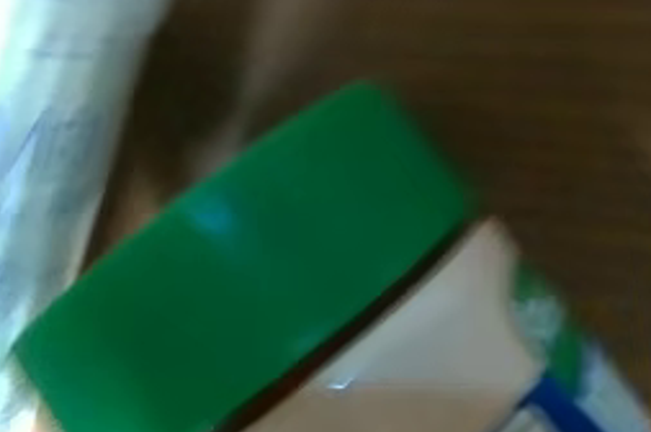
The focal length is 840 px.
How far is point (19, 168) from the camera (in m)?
0.112
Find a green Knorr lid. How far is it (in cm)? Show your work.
Position in the image: (266, 258)
Opposite edges: (175, 201), (299, 359)
Size in the image = √((299 − 175)² + (359 − 201)²) = 201 px
True size ≈ 2.2 cm
Depth = focal length × true size / size in the image = 840 × 2.2 / 201 = 9.2 cm
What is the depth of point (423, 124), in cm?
14.6
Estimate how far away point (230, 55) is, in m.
0.153
